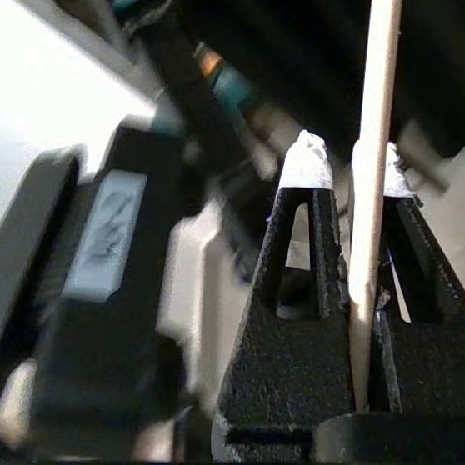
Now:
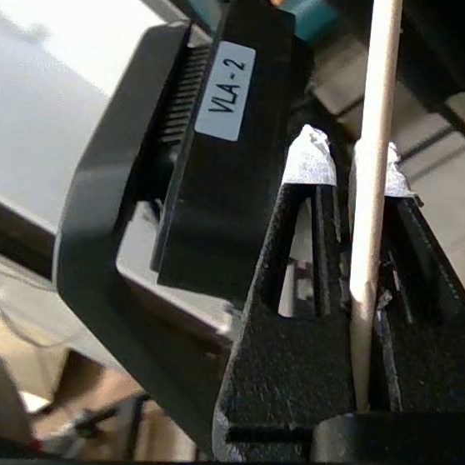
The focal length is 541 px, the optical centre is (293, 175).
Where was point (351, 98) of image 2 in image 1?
hidden
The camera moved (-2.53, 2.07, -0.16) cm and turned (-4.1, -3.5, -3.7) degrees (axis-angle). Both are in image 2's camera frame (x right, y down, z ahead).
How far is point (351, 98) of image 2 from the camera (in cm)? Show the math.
Match in image 1: hidden, so can't triangulate
Depth by eye: about 177.6 cm
